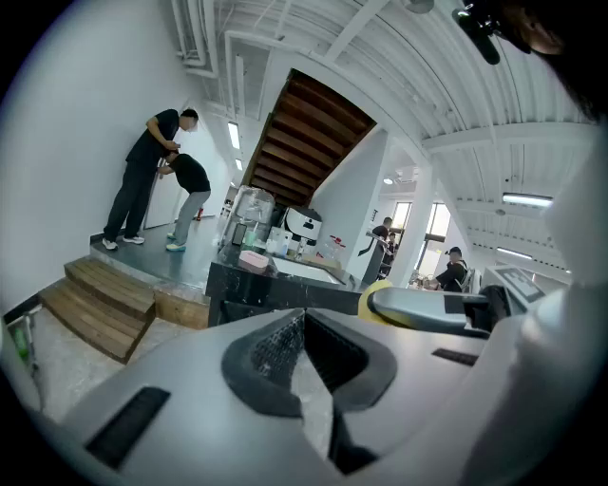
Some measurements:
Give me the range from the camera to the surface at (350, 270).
1.572 meters
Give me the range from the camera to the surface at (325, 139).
1.829 meters
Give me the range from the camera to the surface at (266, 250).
0.925 meters
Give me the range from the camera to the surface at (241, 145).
3.149 meters
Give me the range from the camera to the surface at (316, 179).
2.550 meters
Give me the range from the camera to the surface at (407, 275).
1.675 meters
